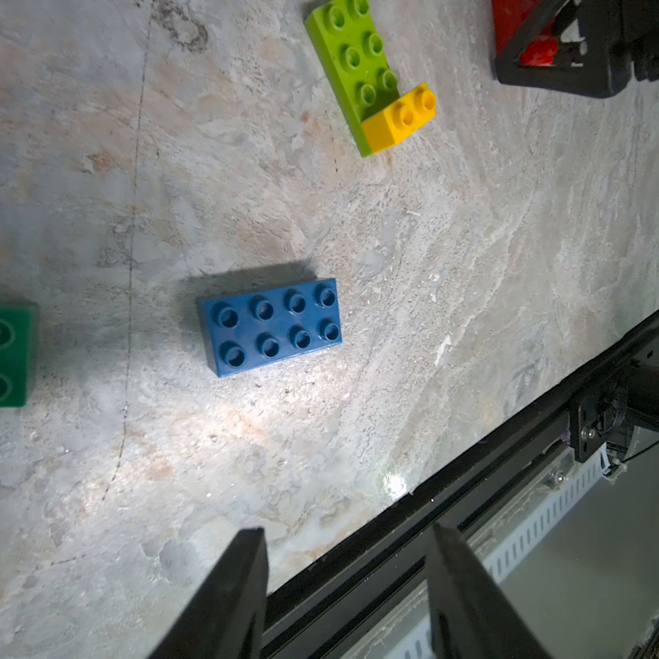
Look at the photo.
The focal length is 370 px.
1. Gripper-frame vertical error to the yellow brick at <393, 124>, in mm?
Up 93 mm.
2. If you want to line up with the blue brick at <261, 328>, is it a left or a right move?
Left.
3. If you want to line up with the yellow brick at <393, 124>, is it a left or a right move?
Right.
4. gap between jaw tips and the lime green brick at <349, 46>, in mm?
199 mm.
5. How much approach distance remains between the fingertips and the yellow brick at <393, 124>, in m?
0.141 m.
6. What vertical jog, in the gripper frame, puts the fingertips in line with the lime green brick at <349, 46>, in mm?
Up 124 mm.
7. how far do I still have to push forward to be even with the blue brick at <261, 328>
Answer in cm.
8.6 cm.
